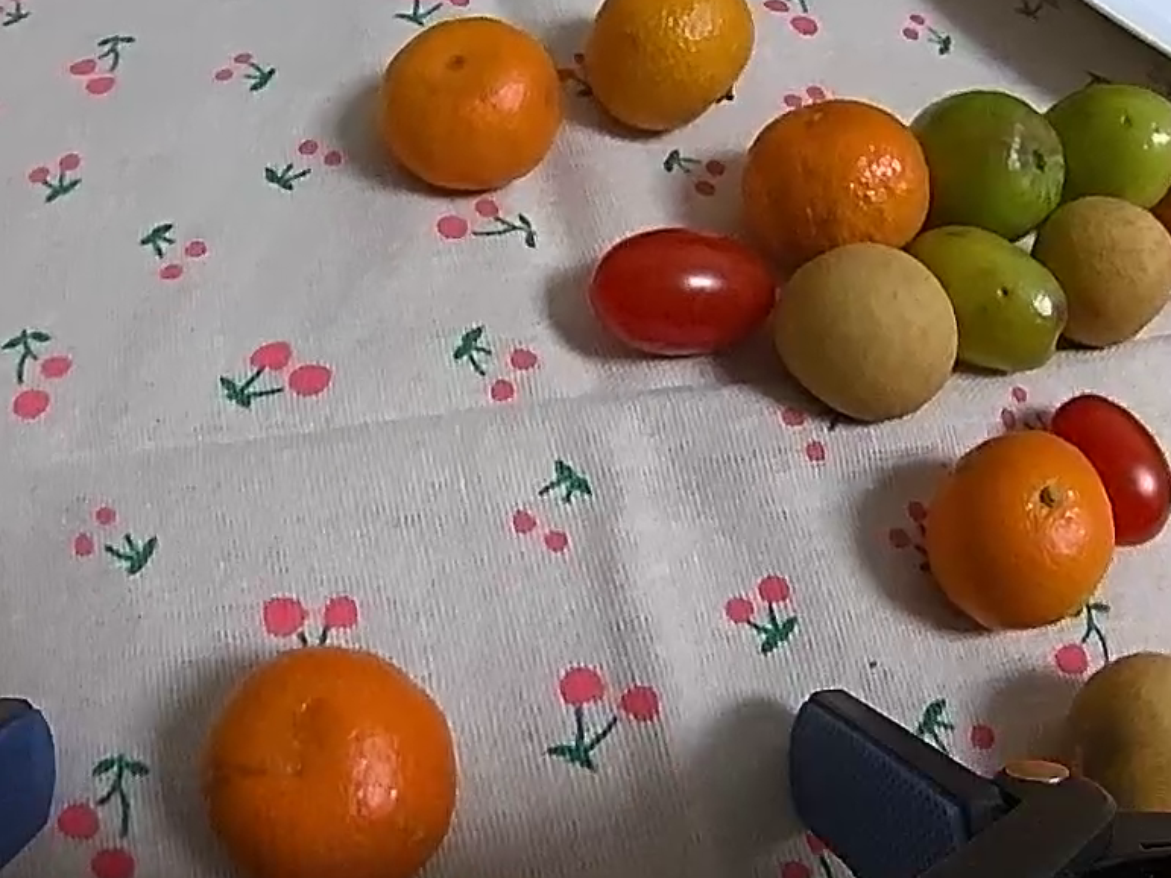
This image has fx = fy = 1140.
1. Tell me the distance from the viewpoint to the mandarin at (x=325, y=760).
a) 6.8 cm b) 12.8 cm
b) 12.8 cm
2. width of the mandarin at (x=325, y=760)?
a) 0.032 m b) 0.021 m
a) 0.032 m
